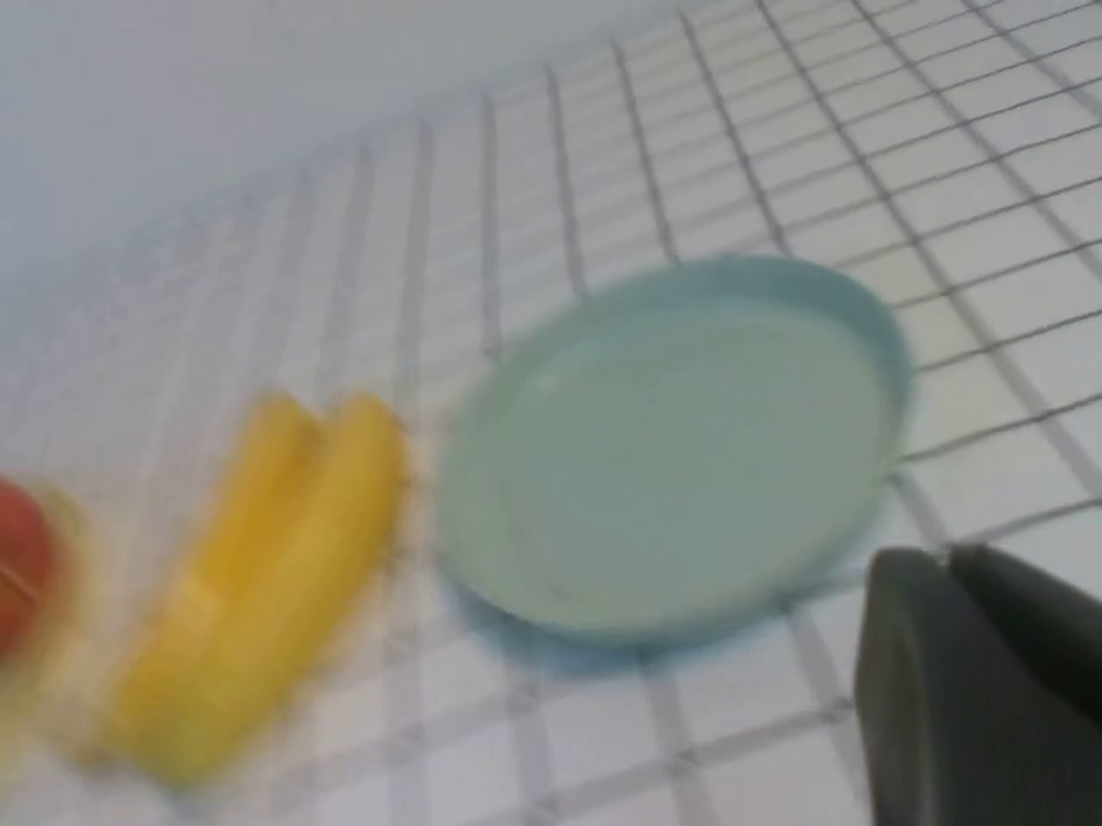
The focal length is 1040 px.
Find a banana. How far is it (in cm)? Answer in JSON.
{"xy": [266, 474], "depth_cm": 45.6}
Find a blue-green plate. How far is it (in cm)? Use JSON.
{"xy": [679, 448], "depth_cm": 40.5}
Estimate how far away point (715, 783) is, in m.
0.305
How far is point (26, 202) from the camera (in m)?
0.796
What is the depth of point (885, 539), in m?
0.339
